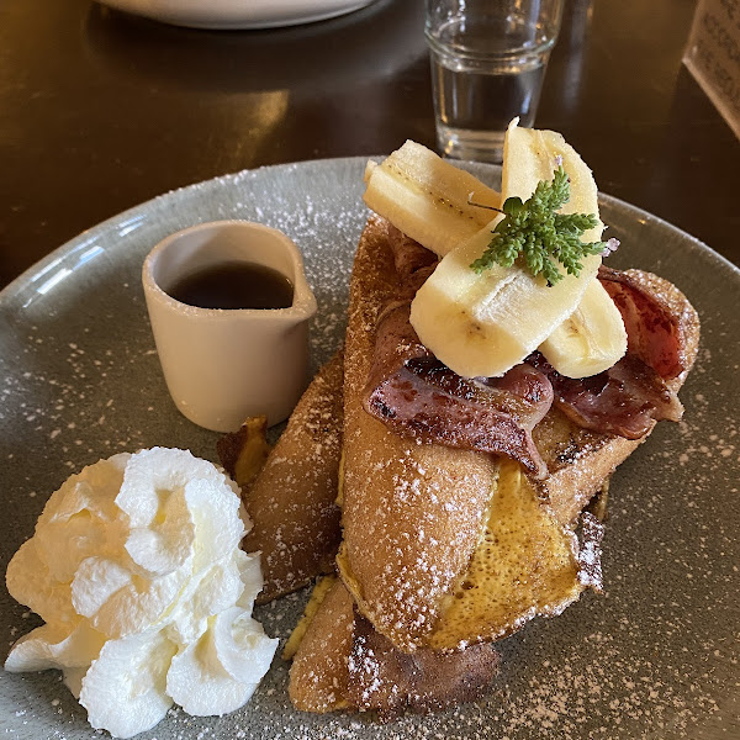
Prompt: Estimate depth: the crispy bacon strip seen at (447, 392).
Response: 31.3 cm

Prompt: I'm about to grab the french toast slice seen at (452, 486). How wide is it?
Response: 6.6 cm

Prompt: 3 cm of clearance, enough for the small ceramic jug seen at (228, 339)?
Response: no

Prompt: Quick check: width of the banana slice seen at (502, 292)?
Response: 3.5 cm

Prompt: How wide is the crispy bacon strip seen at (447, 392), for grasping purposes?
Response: 3.7 cm

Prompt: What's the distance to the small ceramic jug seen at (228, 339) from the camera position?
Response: 35.4 cm

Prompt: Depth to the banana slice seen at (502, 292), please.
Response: 30.3 cm

